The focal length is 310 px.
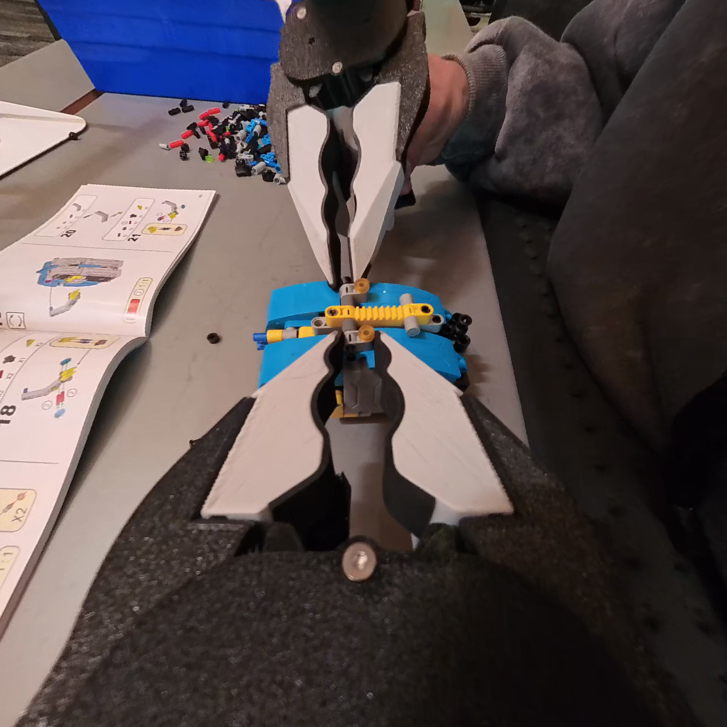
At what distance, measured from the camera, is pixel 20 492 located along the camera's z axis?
15.4 centimetres

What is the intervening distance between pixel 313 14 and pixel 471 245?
0.652ft

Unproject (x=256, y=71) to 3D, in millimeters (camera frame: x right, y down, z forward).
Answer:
(-140, -379, 396)

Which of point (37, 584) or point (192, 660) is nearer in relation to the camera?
point (192, 660)

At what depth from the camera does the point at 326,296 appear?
6.72 inches

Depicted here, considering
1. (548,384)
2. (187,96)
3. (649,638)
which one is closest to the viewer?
(649,638)

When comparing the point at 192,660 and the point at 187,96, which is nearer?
the point at 192,660

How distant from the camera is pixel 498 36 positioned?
0.22 meters

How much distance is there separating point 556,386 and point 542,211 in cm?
20.2

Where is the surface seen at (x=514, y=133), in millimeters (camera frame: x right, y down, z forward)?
(122, -187, 248)

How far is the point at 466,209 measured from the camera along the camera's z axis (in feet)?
1.07

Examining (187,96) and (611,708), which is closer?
(611,708)

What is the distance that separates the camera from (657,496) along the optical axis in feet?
0.52

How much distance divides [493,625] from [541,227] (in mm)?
322

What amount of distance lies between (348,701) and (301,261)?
0.27 metres

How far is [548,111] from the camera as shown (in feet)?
0.77

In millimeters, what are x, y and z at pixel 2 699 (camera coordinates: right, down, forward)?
(-143, 133, 121)

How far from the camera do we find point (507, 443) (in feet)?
0.26

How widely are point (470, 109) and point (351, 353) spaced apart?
22.3 centimetres

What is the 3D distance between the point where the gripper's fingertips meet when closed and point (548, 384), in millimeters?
129

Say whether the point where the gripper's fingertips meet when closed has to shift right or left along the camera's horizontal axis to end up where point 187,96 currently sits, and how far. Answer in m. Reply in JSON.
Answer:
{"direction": "left", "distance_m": 0.245}

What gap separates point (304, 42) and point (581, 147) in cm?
21.7

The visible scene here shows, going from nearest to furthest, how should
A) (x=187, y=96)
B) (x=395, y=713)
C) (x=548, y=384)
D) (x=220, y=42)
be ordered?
(x=395, y=713) → (x=548, y=384) → (x=220, y=42) → (x=187, y=96)

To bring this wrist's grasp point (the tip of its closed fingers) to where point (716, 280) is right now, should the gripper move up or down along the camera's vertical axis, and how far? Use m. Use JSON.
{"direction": "up", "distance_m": 0.021}

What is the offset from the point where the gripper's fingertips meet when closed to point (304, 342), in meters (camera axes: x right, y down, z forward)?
(-0.030, 0.004, 0.003)

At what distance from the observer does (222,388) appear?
19.9 centimetres

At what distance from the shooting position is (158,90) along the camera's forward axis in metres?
0.42
